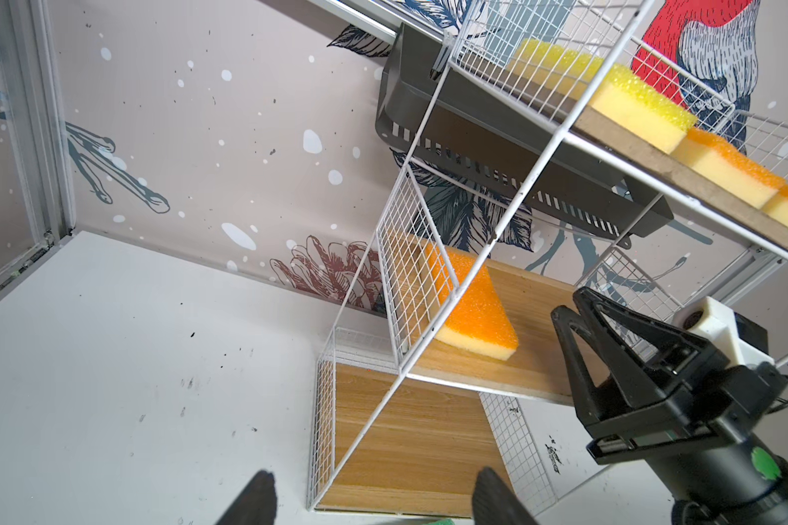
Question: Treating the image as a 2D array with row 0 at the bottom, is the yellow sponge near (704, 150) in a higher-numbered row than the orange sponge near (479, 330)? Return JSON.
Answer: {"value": "yes"}

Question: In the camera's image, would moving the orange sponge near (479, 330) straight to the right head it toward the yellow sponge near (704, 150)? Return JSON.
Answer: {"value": "yes"}

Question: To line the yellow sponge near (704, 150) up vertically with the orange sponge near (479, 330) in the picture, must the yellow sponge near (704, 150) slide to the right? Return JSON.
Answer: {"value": "no"}

